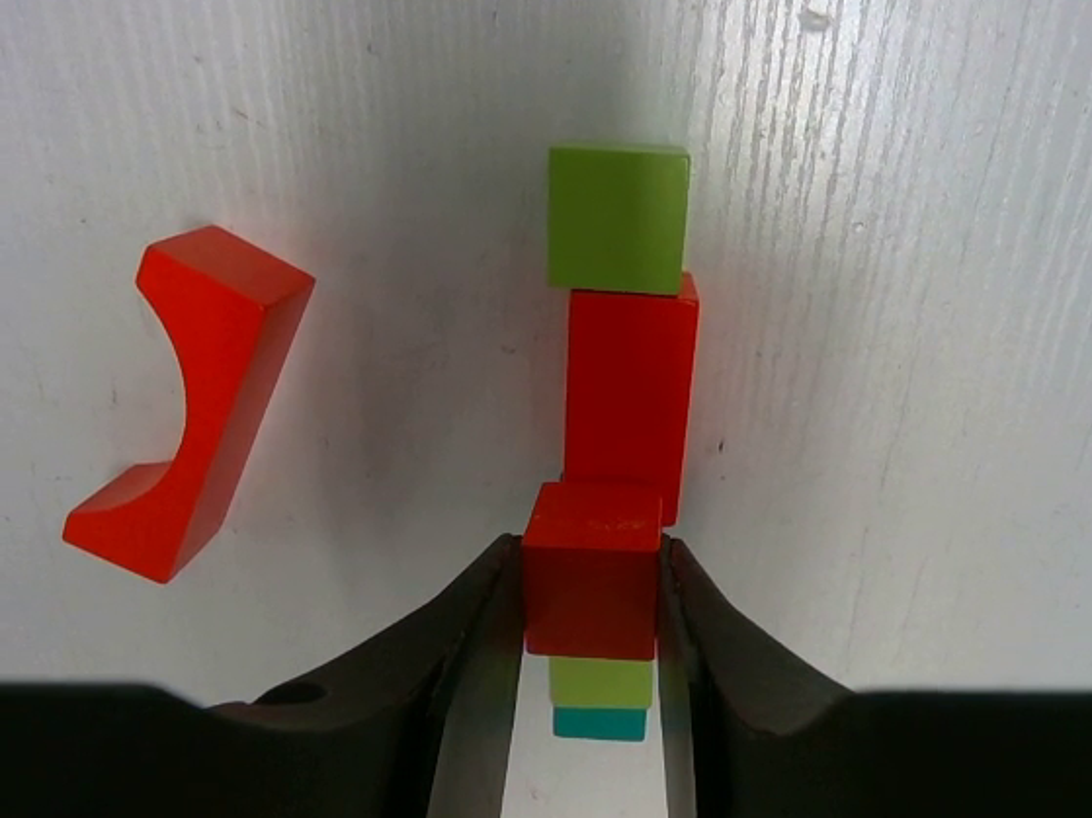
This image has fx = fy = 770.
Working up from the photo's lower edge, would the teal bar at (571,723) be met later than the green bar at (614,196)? no
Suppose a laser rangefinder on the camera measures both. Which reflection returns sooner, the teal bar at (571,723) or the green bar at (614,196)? the green bar
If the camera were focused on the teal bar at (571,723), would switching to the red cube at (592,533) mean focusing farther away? no
